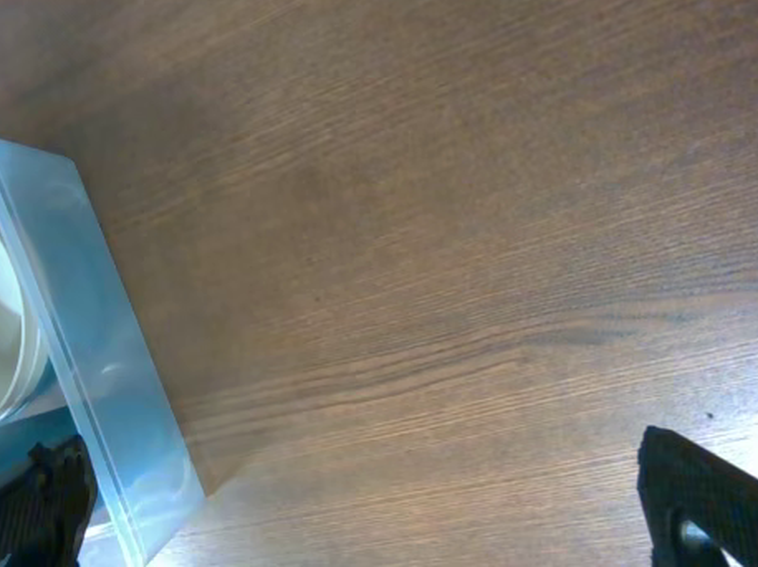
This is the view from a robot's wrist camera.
Operator: Hey, is the container located at <103, 382> within 650 mm of your fingertips right now? True or false?
Robot: True.
